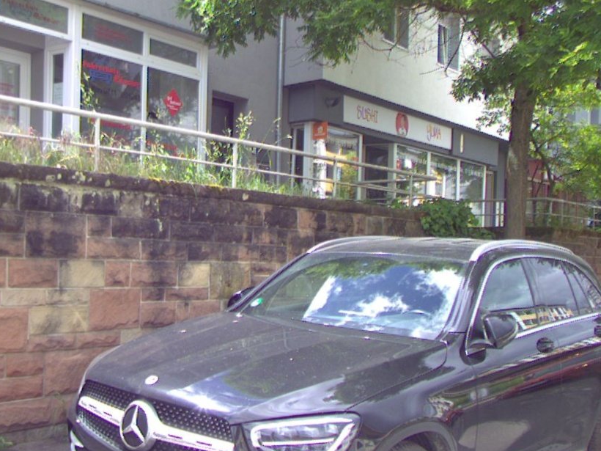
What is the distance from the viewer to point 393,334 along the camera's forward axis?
3833 mm

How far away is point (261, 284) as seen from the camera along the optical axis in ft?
16.1

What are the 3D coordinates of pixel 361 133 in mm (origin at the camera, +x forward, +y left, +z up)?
(15632, -1160, 1790)

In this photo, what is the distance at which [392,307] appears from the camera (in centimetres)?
557

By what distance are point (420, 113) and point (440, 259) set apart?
1311 centimetres

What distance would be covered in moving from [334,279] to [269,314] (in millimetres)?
1411

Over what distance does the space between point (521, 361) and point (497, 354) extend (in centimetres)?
30

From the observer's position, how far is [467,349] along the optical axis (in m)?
3.91

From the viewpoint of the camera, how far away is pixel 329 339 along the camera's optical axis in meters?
3.61

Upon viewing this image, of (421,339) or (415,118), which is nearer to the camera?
(421,339)

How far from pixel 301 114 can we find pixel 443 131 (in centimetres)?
540

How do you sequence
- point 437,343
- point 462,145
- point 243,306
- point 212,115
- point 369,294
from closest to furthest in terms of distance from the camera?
point 437,343
point 243,306
point 369,294
point 212,115
point 462,145

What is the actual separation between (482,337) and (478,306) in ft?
0.67

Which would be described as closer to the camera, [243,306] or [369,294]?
[243,306]

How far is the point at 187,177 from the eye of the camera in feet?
21.1

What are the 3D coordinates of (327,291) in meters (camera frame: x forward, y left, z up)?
(5.59, -0.18, -0.48)

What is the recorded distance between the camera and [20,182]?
4645mm

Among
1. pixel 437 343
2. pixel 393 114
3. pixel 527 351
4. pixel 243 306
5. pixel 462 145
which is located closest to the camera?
pixel 437 343

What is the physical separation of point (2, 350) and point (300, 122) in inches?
413

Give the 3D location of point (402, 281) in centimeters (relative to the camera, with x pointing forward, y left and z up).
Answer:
(554, -70, -40)

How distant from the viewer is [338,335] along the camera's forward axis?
12.4 ft

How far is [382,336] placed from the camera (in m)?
3.80

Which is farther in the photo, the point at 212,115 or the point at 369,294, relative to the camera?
the point at 212,115
